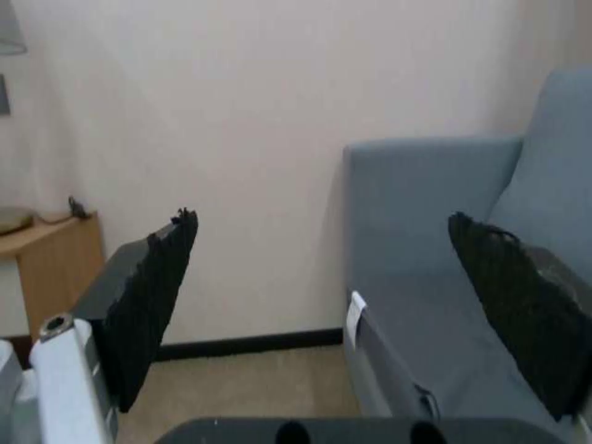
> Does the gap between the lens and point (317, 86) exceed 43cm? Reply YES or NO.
YES.
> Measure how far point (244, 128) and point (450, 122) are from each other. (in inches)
28in.
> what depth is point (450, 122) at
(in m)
1.05m.
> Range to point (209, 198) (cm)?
103cm.
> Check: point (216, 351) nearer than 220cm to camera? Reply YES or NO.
YES.
